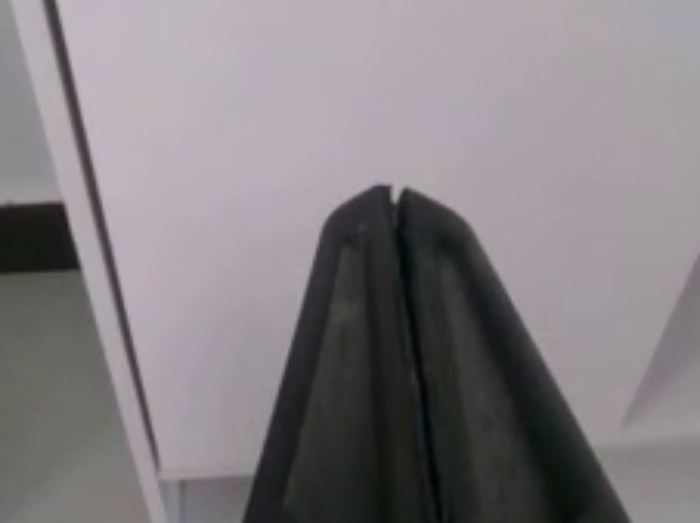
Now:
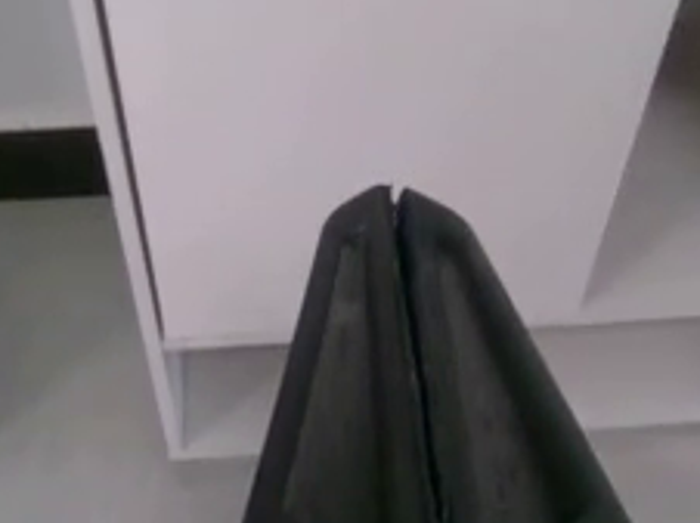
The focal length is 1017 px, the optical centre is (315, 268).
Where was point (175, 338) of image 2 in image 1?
[170, 467]
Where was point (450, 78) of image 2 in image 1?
[489, 213]
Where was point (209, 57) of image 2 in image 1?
[212, 195]
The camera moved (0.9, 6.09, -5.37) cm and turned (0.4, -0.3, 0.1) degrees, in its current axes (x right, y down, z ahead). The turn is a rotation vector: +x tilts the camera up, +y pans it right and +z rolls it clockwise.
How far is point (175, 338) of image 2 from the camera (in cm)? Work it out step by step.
In image 1: (170, 467)
Lens distortion: small
Corrected for the turn = (170, 467) rotated by (-0.4, 0.3, -0.1) degrees = (176, 474)
Parallax in y = 474 - 338 = 136 px
Pixels from centre = 474 - 268 = 206 px
Depth = (focal length * move down - pixels from centre * move ahead) / parallax = (1017 * 6.09 - 206 * (-5.37)) / 136 = (6193.53 - (-1106.22)) / 136 = 7299.75 / 136 = 53.7 cm
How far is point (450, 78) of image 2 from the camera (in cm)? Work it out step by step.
In image 1: (489, 213)
Lens distortion: small
Corrected for the turn = (489, 213) rotated by (-0.4, 0.3, -0.1) degrees = (494, 220)
Parallax in y = 220 - 78 = 142 px
Pixels from centre = 220 - 268 = -48 px
Depth = (focal length * move down - pixels from centre * move ahead) / parallax = (1017 * 6.09 - (-48) * (-5.37)) / 142 = (6193.53 - 257.76) / 142 = 5935.77 / 142 = 41.8 cm
